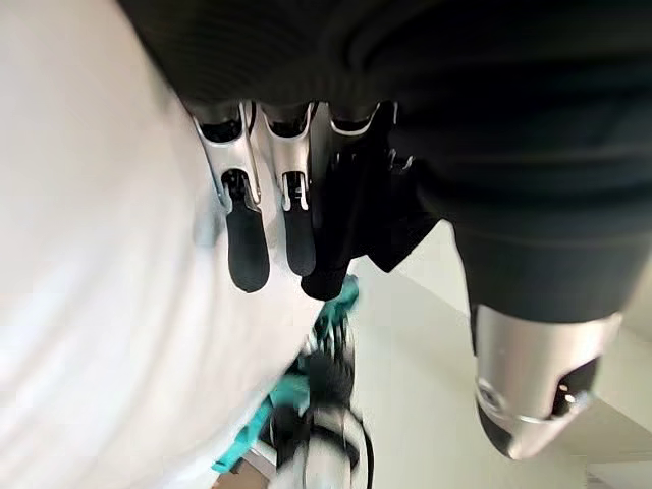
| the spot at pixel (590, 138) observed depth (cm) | 4.5 |
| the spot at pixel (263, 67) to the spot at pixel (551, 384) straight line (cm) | 9.9 |
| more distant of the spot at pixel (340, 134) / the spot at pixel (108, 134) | spot at pixel (340, 134) |
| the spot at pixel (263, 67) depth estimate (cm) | 6.9 |
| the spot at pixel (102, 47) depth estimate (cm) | 7.2 |
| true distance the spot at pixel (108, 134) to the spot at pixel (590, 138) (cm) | 10.2 |
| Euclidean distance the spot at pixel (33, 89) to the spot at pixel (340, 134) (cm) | 9.6 |
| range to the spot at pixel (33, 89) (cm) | 6.5 |
